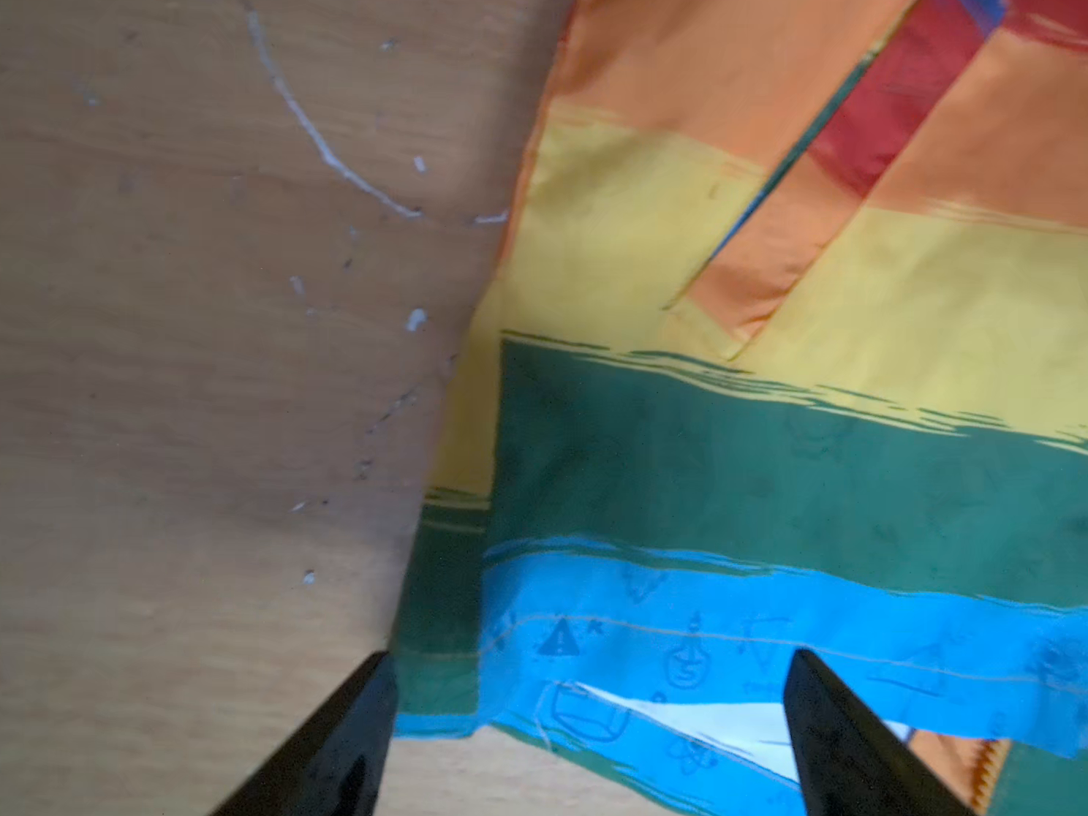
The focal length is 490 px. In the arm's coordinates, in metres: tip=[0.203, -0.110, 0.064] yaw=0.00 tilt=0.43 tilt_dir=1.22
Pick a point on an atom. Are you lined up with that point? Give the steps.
Atom: pixel (692, 754)
Going straight down, the gripper lands at: (542, 564)
Offset right in the image ≈ 0.048 m
Offset up in the image ≈ -0.063 m
Image right, in the arm's axes = (cos(yaw), sin(yaw)) = (cos(0.00), sin(0.00)) = (1.000, 0.000)
Image up, in the arm's axes = (-sin(yaw), cos(yaw)) = (0.000, 1.000)
Move = offset right × image right + offset up × image up = 0.048 × (1.000, 0.000) + (-0.063) × (0.000, 1.000) = (0.048, -0.063) m
Goal = tip + move = (0.203, -0.110) + (0.048, -0.063) = (0.251, -0.173) m
Length of the move = √(0.048² + (-0.063)²) = 0.079 m
Lined up (within 0.02 m)? 0.079 ≥ 0.02, so no
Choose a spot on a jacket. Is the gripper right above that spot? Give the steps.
Jacket: pixel (825, 477)
Going straight down, the gripper lands at: (542, 564)
Offset right in the image ≈ 0.083 m
Offset up in the image ≈ 0.024 m
Image right, in the arm's axes = (cos(yaw), sin(yaw)) = (cos(0.00), sin(0.00)) = (1.000, 0.000)
Image up, in the arm's axes = (-sin(yaw), cos(yaw)) = (0.000, 1.000)
Move = offset right × image right + offset up × image up = 0.083 × (1.000, 0.000) + 0.024 × (0.000, 1.000) = (0.083, 0.024) m
Goal = tip + move = (0.203, -0.110) + (0.083, 0.024) = (0.286, -0.086) m
Length of the move = √(0.083² + 0.024²) = 0.086 m
Lined up (within 0.02 m)? 0.086 ≥ 0.02, so no
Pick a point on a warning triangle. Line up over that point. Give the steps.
Warning triangle: pixel (558, 637)
Going straight down, the gripper lands at: (542, 564)
Offset right in the image ≈ 0.005 m
Offset up in the image ≈ -0.022 m
Image right, in the arm's axes = (cos(yaw), sin(yaw)) = (cos(0.00), sin(0.00)) = (1.000, 0.000)
Image up, in the arm's axes = (-sin(yaw), cos(yaw)) = (0.000, 1.000)
Move = offset right × image right + offset up × image up = 0.005 × (1.000, 0.000) + (-0.022) × (0.000, 1.000) = (0.005, -0.022) m
Goal = tip + move = (0.203, -0.110) + (0.005, -0.022) = (0.208, -0.132) m
Length of the move = √(0.005² + (-0.022)²) = 0.023 m
Lined up to begin with (within 0.02 m)? 0.023 ≥ 0.02, so no
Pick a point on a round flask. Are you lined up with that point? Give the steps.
Round flask: pixel (685, 663)
Going straight down, the gripper lands at: (542, 564)
Offset right in the image ≈ 0.044 m
Offset up in the image ≈ -0.031 m
Image right, in the arm's axes = (cos(yaw), sin(yaw)) = (cos(0.00), sin(0.00)) = (1.000, 0.000)
Image up, in the arm's axes = (-sin(yaw), cos(yaw)) = (0.000, 1.000)
Move = offset right × image right + offset up × image up = 0.044 × (1.000, 0.000) + (-0.031) × (0.000, 1.000) = (0.044, -0.031) m
Goal = tip + move = (0.203, -0.110) + (0.044, -0.031) = (0.247, -0.141) m
Length of the move = √(0.044² + (-0.031)²) = 0.054 m
Lined up (within 0.02 m)? 0.054 ≥ 0.02, so no
